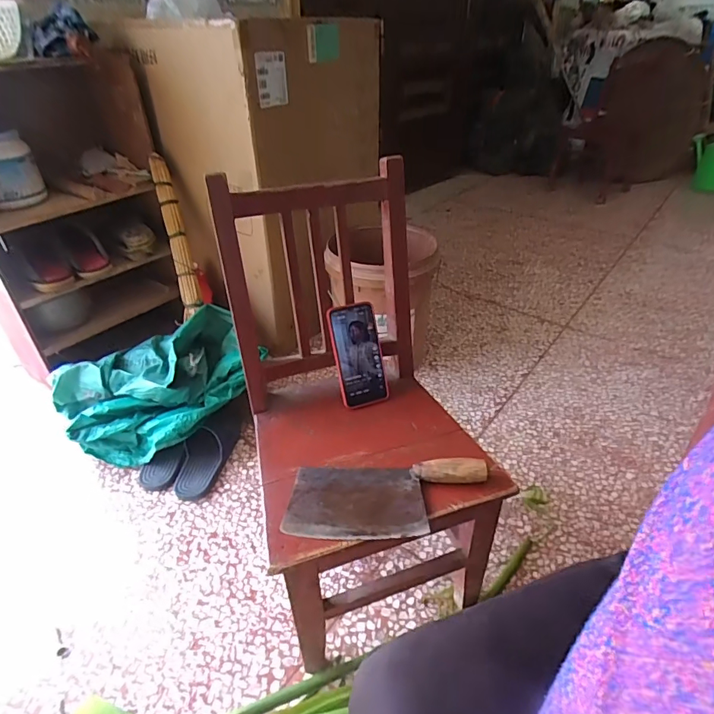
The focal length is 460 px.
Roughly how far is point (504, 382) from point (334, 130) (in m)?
0.810

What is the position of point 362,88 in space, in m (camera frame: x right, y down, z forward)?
(0.012, -0.664, 1.132)

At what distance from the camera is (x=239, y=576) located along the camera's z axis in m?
0.852

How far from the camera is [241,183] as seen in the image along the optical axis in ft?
3.637

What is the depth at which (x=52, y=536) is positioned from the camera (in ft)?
3.047

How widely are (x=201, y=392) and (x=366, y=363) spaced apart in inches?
21.30

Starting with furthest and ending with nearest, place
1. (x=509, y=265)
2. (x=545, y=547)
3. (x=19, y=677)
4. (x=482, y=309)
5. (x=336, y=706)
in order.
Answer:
(x=509, y=265)
(x=482, y=309)
(x=545, y=547)
(x=19, y=677)
(x=336, y=706)

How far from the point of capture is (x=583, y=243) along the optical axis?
2.097m

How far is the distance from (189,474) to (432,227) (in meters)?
1.815

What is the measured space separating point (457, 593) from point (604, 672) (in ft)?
2.285

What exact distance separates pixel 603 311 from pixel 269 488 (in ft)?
4.768

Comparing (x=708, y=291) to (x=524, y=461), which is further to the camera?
(x=708, y=291)

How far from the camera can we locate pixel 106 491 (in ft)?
3.280

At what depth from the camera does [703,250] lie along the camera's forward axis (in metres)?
2.040

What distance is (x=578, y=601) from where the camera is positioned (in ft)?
1.231

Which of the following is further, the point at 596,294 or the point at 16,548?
the point at 596,294

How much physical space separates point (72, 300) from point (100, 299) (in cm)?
9.2

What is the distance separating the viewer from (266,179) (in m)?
1.114

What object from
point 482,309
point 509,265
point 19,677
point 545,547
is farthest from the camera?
point 509,265

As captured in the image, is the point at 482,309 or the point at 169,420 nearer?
the point at 169,420

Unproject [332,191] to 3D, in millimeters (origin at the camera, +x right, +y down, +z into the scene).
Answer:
(-35, -233, 643)

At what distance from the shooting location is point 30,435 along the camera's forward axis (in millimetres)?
1095

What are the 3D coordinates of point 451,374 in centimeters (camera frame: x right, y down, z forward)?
(27.7, 5.1, 133.9)
